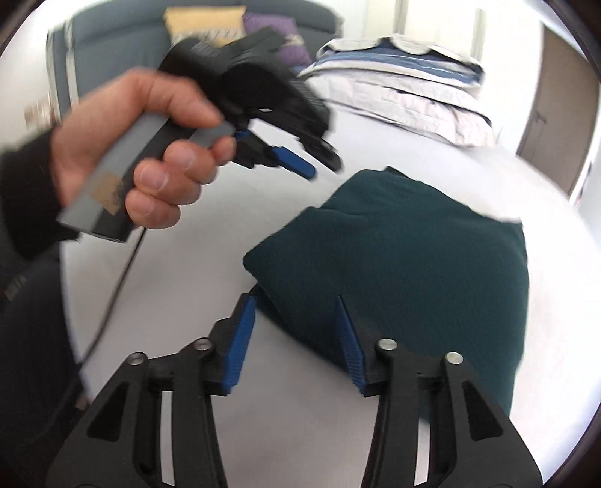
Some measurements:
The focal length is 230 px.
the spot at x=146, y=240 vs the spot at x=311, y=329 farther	The spot at x=146, y=240
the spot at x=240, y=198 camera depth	19 cm
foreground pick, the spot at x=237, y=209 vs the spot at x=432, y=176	The spot at x=237, y=209
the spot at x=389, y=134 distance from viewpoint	35 cm
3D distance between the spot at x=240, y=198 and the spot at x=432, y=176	24 cm
